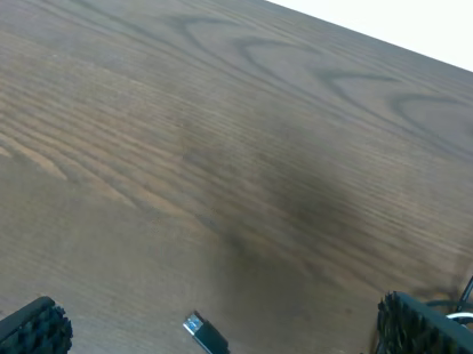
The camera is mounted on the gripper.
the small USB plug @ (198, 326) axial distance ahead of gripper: 15.5 cm.
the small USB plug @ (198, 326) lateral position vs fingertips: Left 1.9 cm.
